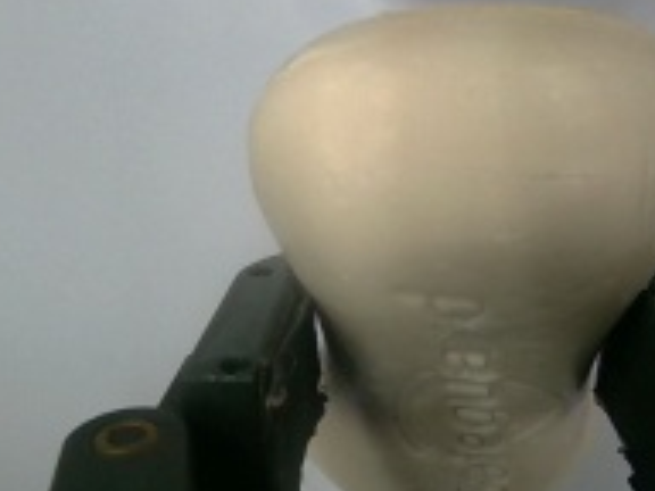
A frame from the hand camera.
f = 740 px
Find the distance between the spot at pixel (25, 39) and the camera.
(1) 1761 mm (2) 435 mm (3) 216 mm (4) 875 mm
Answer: (3) 216 mm
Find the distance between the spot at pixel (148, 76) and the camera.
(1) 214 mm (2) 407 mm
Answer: (1) 214 mm
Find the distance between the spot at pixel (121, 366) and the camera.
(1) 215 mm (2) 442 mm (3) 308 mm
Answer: (1) 215 mm
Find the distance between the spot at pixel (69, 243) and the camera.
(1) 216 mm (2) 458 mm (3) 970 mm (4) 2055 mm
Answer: (1) 216 mm
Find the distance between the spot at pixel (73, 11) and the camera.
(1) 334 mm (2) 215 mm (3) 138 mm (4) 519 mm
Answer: (2) 215 mm
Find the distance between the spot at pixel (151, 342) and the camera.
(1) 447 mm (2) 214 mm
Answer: (2) 214 mm
